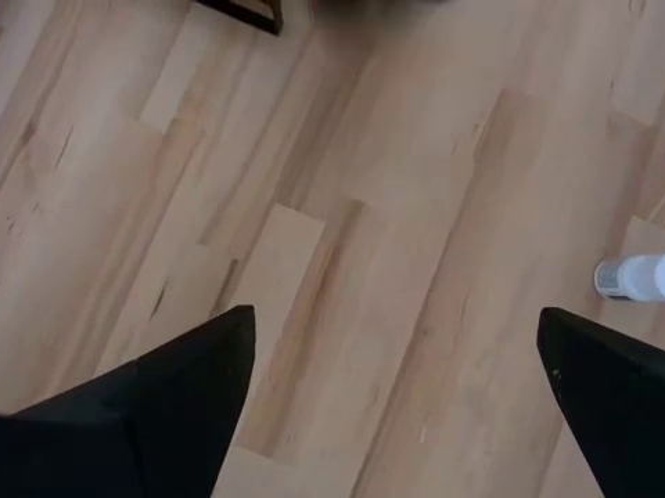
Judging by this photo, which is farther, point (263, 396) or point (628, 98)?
point (628, 98)

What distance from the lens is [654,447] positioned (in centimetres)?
6.7

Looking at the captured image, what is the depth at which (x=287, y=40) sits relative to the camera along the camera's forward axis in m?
0.36

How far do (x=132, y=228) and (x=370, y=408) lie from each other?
22.2cm

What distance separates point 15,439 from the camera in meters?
0.04

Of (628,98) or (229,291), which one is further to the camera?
(628,98)

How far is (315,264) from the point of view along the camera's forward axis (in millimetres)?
343

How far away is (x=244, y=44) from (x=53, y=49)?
0.466 ft

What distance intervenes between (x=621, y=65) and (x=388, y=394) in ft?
1.12

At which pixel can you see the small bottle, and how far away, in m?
(647, 278), 0.293 m

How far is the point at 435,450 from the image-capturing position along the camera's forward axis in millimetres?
333

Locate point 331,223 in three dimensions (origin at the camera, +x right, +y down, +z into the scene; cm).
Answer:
(0.0, -2.0, 34.7)

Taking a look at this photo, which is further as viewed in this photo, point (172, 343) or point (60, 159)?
point (60, 159)

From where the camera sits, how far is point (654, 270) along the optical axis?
0.943 ft

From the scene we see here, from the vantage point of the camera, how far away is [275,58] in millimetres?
358

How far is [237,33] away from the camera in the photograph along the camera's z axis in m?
0.36

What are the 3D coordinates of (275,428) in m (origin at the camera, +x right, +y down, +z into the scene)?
(-0.042, 0.132, 0.331)

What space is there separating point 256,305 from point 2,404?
0.19 metres
